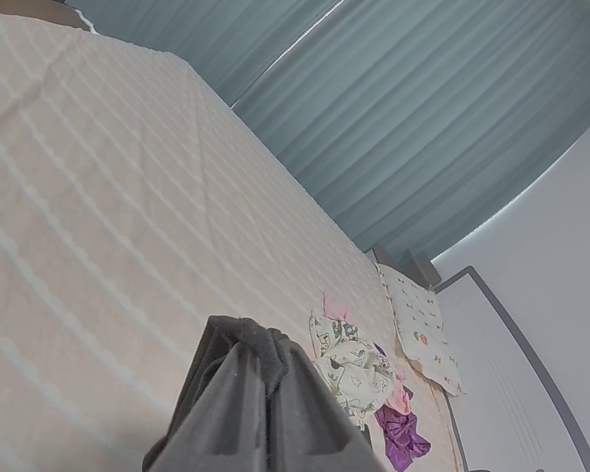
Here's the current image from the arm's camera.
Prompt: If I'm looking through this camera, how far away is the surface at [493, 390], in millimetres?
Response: 1007 mm.

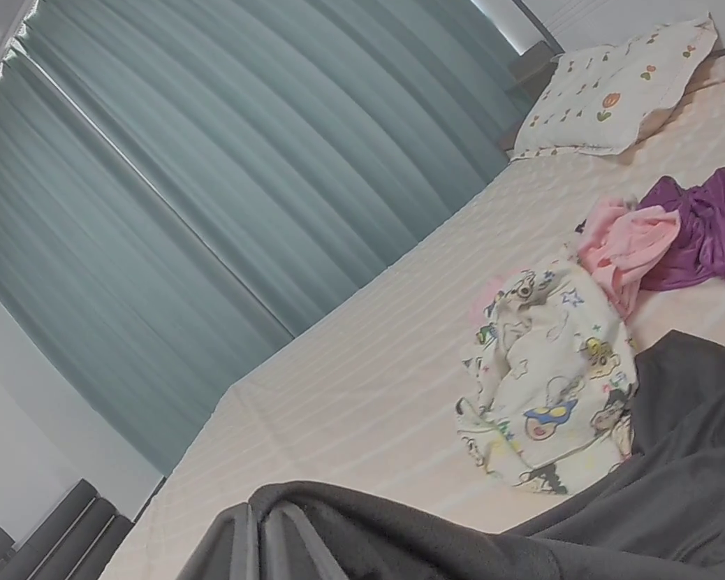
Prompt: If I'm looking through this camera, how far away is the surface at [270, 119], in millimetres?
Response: 1563 mm.

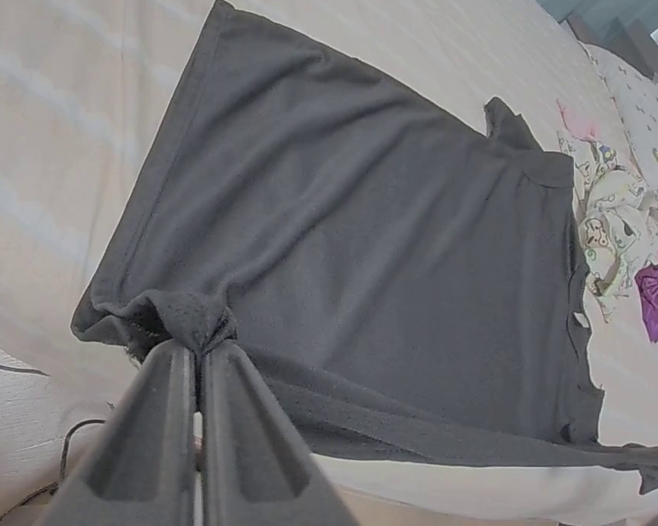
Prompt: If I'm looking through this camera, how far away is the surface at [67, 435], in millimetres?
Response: 499 mm.

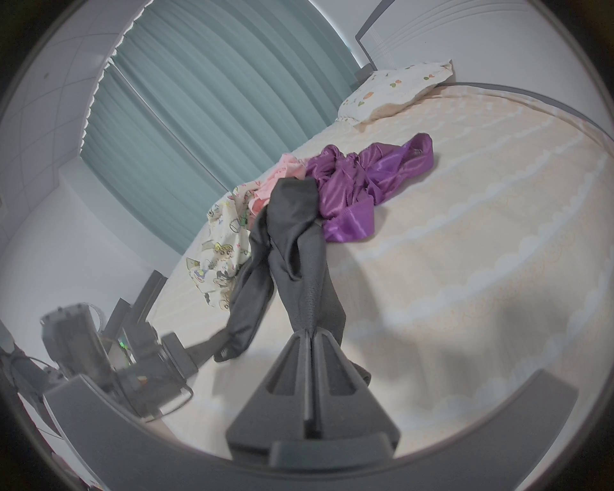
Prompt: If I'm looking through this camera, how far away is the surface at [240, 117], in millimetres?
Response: 1182 mm.

